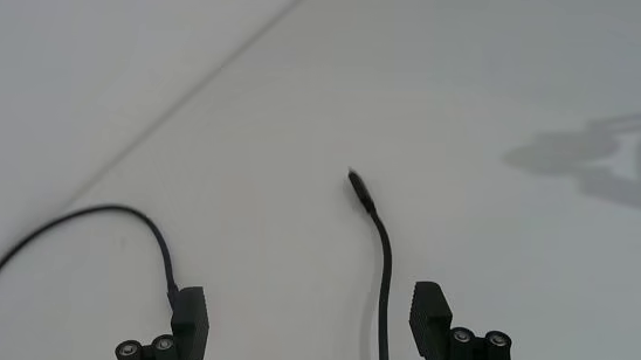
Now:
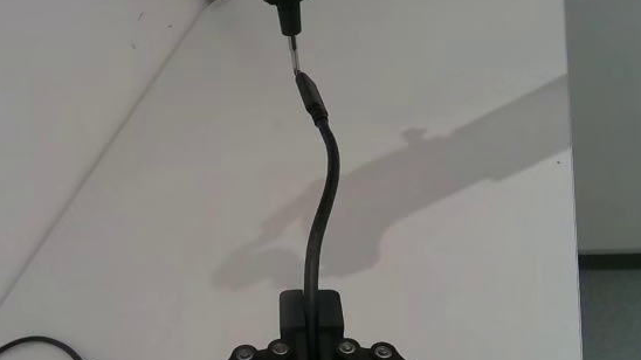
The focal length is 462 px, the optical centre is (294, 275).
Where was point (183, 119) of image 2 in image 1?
[388, 12]
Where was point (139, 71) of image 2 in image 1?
out of view
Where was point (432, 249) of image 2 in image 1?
out of view
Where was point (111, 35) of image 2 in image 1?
out of view
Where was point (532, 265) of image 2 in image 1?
out of view
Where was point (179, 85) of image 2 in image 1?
out of view
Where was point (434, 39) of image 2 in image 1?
out of view
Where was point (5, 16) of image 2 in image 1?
out of view
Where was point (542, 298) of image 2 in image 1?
out of view
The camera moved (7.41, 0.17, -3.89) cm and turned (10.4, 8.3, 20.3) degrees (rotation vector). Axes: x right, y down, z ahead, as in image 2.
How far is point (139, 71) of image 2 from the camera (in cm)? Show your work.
In image 1: out of view, so can't triangulate
Depth by eye ≈ 57.5 cm
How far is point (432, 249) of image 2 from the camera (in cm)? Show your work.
In image 1: out of view, so can't triangulate
Depth by eye ≈ 30.1 cm
